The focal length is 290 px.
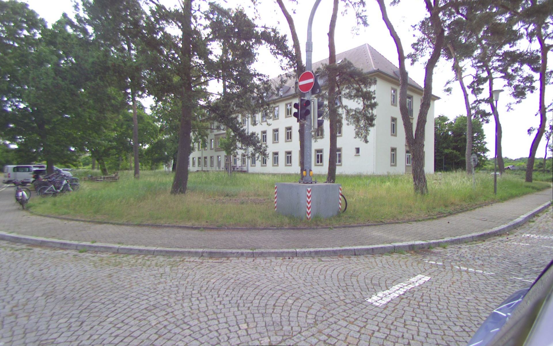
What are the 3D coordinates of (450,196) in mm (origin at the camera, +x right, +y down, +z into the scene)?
(7049, 1009, 11311)

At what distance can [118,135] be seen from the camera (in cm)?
4525

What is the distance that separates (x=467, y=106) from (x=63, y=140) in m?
31.1

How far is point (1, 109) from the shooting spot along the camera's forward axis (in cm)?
1803

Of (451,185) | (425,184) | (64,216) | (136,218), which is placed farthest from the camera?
(451,185)

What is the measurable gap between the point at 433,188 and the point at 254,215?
9399mm

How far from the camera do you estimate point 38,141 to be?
19469 millimetres

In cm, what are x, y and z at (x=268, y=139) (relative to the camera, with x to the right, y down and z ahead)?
(-73, -461, 4597)

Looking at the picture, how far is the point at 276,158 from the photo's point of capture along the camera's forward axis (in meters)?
44.7

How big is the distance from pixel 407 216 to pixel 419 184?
4.61m

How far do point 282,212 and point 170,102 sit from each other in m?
5.05

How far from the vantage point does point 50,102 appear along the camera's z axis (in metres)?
7.78

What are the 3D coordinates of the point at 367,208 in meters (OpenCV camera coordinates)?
(3.25, 1.27, 9.76)

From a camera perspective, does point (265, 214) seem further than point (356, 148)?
No

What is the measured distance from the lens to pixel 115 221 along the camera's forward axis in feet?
25.3

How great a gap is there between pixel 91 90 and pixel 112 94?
227 centimetres

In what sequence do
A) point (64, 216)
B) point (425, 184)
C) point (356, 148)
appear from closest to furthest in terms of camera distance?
point (64, 216), point (425, 184), point (356, 148)

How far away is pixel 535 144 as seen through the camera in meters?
26.6

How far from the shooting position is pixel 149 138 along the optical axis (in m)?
46.1

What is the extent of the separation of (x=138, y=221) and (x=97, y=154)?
127ft

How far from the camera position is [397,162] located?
114 feet

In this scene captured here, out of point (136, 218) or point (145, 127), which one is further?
point (145, 127)

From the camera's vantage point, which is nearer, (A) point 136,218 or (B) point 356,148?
(A) point 136,218
